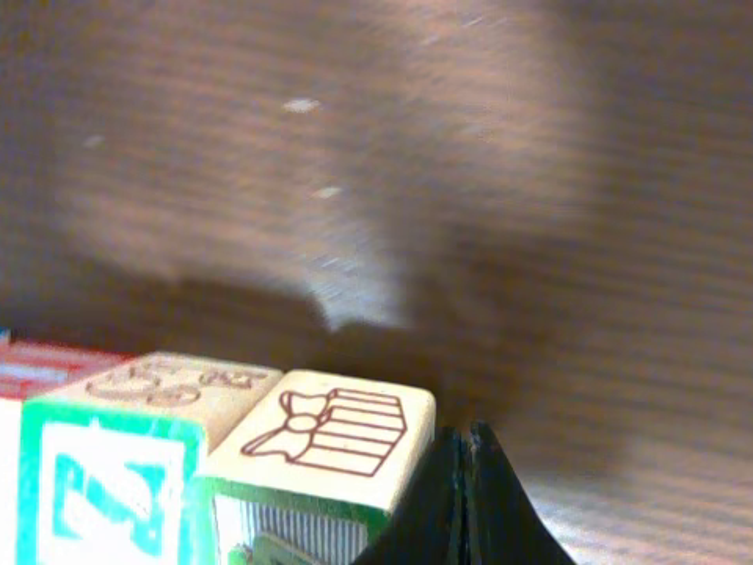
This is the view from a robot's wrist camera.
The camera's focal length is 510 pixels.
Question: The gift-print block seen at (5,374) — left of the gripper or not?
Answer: Yes.

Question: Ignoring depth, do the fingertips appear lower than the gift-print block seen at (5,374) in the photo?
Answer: Yes.

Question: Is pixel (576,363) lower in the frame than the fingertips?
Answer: No.

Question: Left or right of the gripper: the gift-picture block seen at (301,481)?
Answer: Left.

